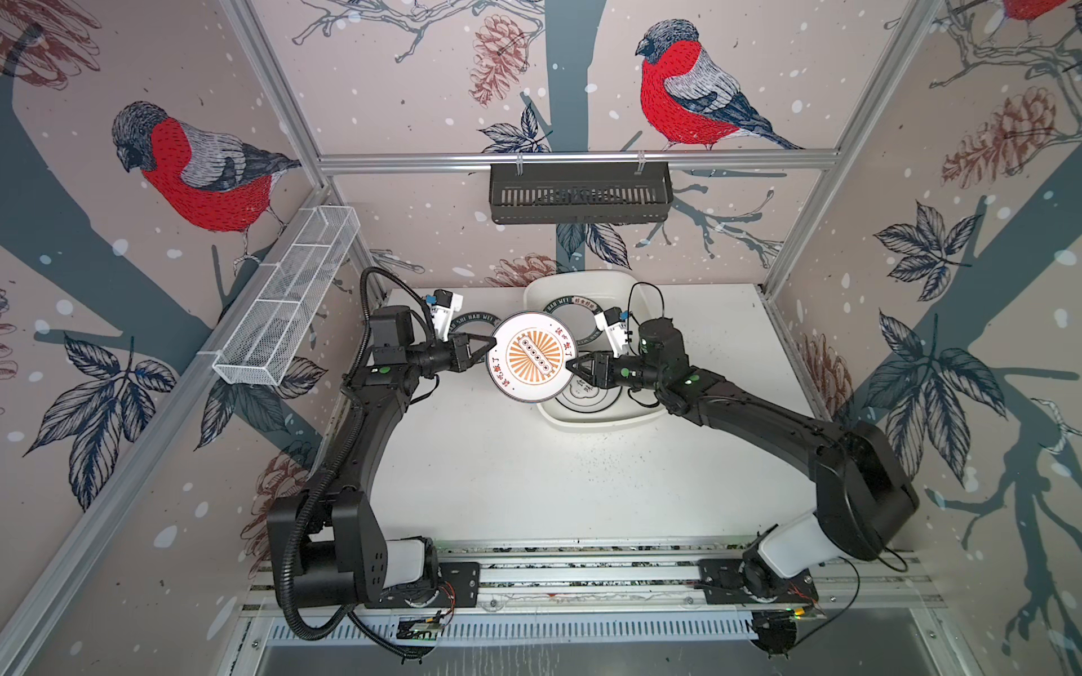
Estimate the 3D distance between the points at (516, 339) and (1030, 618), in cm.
88.2
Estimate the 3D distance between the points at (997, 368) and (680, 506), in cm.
55.7
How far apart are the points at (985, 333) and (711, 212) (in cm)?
60.6
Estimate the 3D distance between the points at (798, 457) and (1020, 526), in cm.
41.5
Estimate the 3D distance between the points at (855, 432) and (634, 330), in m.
0.68
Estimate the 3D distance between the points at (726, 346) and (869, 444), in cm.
66.2
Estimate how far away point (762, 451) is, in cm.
55.0
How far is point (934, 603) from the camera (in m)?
0.73
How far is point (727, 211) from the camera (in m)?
1.08
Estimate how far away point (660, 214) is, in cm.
92.9
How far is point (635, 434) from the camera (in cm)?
93.2
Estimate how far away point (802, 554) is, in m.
0.57
